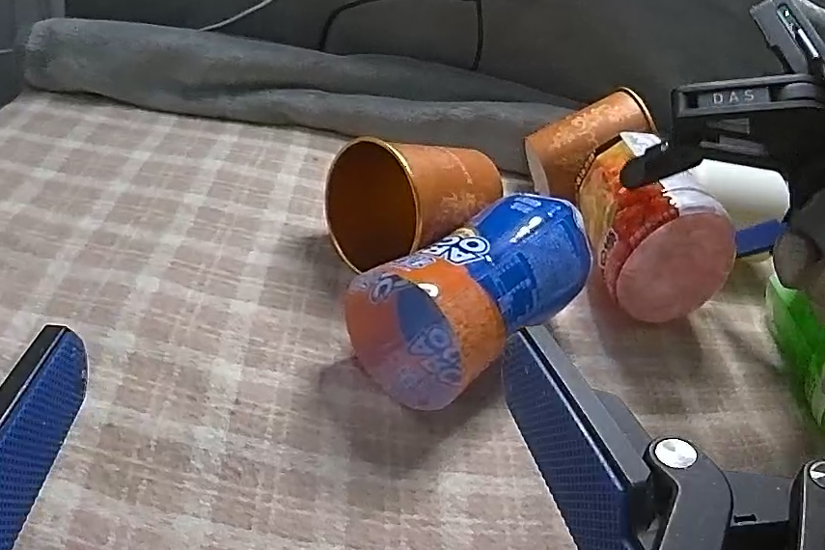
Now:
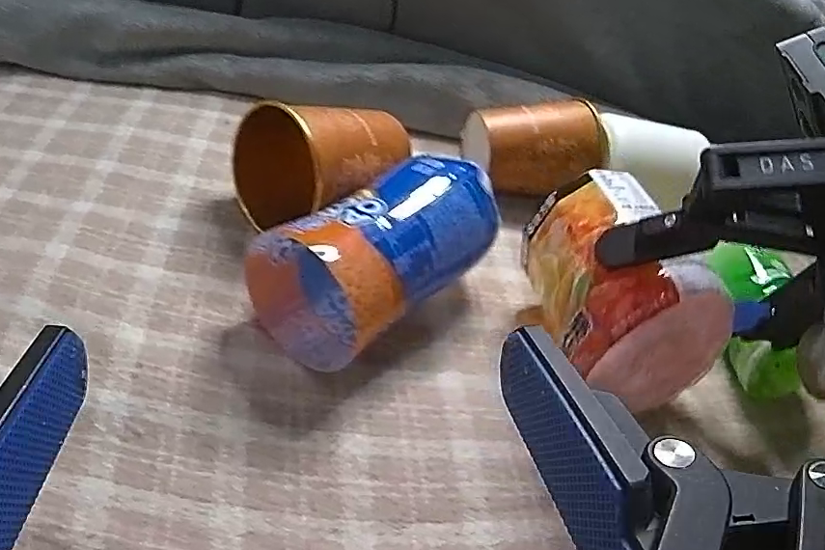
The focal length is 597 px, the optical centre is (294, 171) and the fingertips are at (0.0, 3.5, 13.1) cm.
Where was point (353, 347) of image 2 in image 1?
[455, 386]
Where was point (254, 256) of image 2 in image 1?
[354, 293]
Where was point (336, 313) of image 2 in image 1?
[433, 351]
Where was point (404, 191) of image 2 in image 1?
[504, 229]
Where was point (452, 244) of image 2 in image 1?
[550, 282]
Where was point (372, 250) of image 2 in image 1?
[478, 288]
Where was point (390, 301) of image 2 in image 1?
[494, 339]
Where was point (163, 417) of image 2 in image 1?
[262, 455]
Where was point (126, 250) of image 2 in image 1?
[219, 285]
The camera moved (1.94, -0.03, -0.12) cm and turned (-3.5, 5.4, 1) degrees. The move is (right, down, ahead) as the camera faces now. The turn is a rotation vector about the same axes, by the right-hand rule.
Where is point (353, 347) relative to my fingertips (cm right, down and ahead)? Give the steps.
Same point in image 1: (455, 386)
Lens distortion: too large to triangulate
Depth ≈ 21.0 cm
Right of the camera ≈ 2.2 cm
Down from the camera ≈ 6.4 cm
Offset = (right, down, depth) - fingertips = (2.2, 6.4, 21.0) - (0.0, 3.5, 13.1) = (2.2, 2.9, 7.9) cm
Is that point where the fingertips would close? no
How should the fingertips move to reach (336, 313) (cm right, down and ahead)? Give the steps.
Same point in image 1: (433, 351)
Lens distortion: too large to triangulate
Depth ≈ 21.1 cm
Right of the camera = (x - centre x) · depth / focal length = (336 - 294) · 21.1 / 597 = 1.5 cm
Down from the camera = (y - centre y) · depth / focal length = (313 - 171) · 21.1 / 597 = 5.0 cm
Offset = (right, down, depth) - fingertips = (1.5, 5.0, 21.1) - (0.0, 3.5, 13.1) = (1.5, 1.5, 8.0) cm
Is that point where the fingertips would close? no
